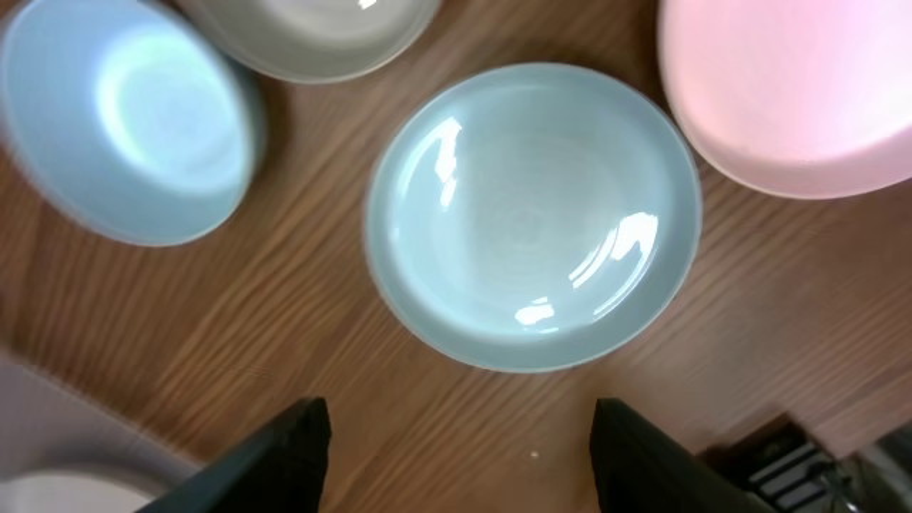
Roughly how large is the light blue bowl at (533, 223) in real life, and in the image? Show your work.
Physical size ≈ 19.4 cm
Opposite edges: (366, 218), (700, 218)
Apparent size = 700 − 366 = 334 px
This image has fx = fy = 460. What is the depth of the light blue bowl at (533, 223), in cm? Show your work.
Distance from the camera = focal length × physical size / apparent size = 460 × 19.4 / 334 = 26.7 cm
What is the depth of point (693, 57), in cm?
23.2
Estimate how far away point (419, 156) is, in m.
0.262
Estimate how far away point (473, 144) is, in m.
0.257
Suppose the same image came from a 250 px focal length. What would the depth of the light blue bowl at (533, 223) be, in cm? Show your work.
Distance from the camera = focal length × physical size / apparent size = 250 × 19.4 / 334 = 14.5 cm
